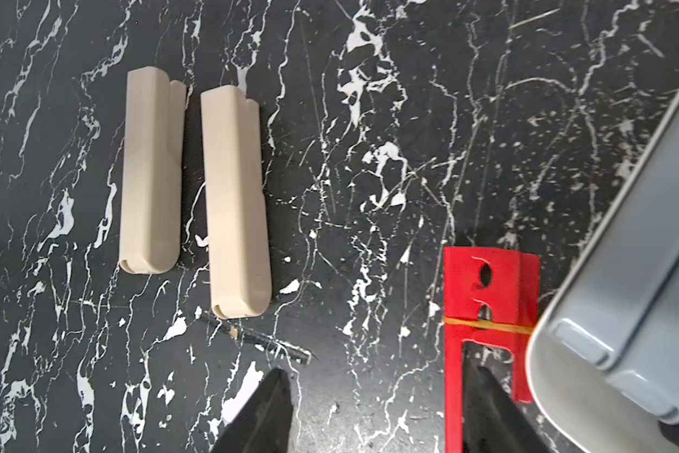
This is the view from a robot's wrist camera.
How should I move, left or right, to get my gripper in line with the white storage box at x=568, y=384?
right

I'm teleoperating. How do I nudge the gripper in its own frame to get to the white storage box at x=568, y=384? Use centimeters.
8.3 cm right; 6.3 cm down; 4.6 cm forward

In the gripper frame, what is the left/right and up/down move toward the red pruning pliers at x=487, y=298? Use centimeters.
5.2 cm right; 4.7 cm down

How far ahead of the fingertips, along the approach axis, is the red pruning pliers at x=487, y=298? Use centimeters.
7.8 cm

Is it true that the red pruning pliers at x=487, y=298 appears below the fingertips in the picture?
no

